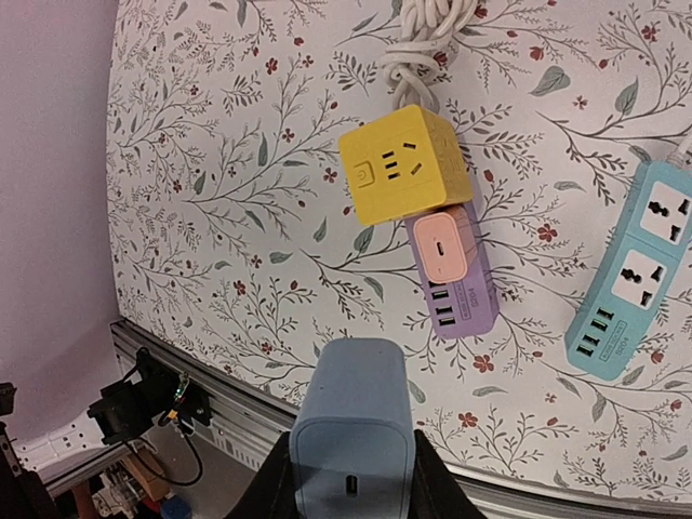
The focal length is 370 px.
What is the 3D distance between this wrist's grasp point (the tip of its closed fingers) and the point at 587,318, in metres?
0.210

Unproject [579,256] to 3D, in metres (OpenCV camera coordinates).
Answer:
(0.174, 0.000, 0.242)

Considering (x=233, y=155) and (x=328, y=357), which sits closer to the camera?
(x=328, y=357)

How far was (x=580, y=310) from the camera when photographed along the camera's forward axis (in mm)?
243

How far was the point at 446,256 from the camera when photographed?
0.218 m

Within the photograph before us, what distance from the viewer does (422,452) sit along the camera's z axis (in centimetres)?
7.8

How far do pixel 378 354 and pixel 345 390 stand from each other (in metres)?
0.022

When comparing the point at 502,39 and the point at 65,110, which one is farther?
the point at 65,110

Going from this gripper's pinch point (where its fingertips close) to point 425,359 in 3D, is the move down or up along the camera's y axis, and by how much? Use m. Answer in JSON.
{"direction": "down", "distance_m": 0.040}

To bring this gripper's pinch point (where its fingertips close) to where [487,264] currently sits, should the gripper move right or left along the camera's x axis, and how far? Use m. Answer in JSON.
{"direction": "right", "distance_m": 0.106}

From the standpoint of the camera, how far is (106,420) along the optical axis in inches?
16.33

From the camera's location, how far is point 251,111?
36.2 cm

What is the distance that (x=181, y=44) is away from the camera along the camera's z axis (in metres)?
0.399

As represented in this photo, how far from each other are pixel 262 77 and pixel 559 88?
0.926ft

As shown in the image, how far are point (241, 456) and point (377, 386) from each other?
0.536 metres

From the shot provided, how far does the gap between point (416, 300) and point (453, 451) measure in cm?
16.5

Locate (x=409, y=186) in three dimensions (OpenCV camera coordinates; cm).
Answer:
(3.4, -4.0, 20.2)

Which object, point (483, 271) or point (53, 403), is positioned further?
point (53, 403)

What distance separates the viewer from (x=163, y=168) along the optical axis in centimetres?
45.4

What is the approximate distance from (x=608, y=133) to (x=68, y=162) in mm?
757

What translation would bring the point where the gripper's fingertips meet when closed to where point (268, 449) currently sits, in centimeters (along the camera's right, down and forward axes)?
(-11.3, 21.7, 37.1)

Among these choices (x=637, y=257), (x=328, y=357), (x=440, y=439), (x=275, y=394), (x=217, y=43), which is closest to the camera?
(x=328, y=357)

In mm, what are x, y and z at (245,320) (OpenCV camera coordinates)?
(-122, 76, 427)

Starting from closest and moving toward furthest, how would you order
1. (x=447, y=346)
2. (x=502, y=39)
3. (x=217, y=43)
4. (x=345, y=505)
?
(x=345, y=505)
(x=502, y=39)
(x=447, y=346)
(x=217, y=43)

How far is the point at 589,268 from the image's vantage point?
23.9cm

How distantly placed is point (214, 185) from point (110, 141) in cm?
29.9

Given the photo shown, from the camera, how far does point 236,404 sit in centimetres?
47.8
